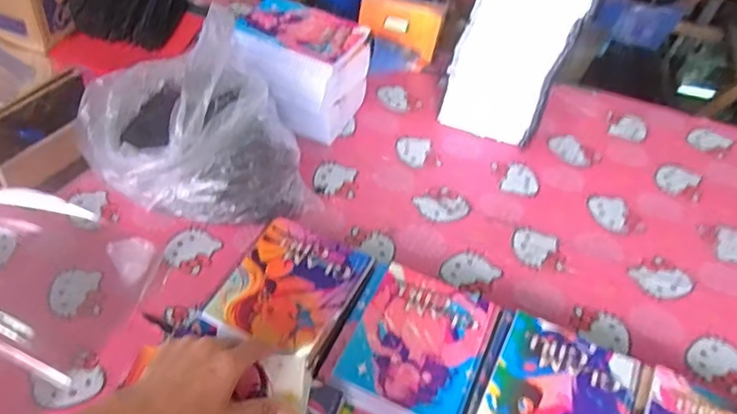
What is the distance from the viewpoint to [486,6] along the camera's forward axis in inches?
39.96

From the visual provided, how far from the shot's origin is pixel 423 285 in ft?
2.577

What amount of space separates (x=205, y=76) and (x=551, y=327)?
538 mm

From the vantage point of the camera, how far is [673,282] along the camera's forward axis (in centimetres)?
92.2

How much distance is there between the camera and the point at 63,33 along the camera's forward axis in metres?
1.157

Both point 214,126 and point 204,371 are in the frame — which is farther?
point 214,126

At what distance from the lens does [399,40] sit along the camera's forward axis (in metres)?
1.252

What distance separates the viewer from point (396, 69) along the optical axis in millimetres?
1242

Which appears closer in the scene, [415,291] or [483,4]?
[415,291]

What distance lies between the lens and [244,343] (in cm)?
49.6

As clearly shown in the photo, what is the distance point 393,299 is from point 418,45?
67.9 centimetres

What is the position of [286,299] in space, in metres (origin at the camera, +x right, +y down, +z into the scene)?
(-0.105, 0.118, 0.723)

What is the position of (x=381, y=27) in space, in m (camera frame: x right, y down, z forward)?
(0.016, -0.357, 1.248)

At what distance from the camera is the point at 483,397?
67.6 centimetres

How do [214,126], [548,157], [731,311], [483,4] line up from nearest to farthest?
[214,126] → [731,311] → [483,4] → [548,157]

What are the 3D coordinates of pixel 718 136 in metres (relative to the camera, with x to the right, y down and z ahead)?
(0.626, -0.120, 1.224)

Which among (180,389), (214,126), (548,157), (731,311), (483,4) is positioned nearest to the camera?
(180,389)

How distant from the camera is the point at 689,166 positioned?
1148 millimetres

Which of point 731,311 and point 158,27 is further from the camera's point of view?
point 158,27

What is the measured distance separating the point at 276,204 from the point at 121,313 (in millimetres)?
272

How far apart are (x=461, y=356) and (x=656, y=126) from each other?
0.741m

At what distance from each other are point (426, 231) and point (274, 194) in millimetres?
240

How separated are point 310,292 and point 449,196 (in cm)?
33.6
